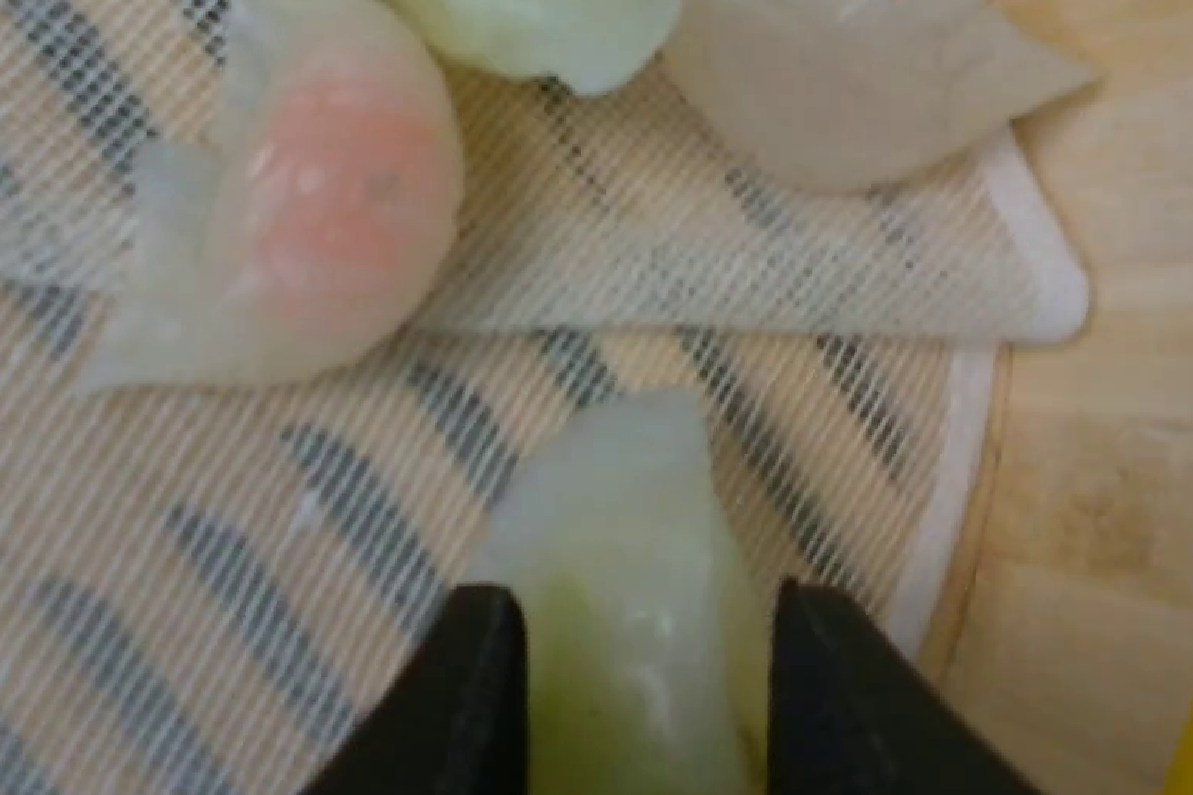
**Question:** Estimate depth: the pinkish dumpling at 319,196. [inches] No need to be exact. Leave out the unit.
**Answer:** 5

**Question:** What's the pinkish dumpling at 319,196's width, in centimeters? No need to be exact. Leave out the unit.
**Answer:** 3

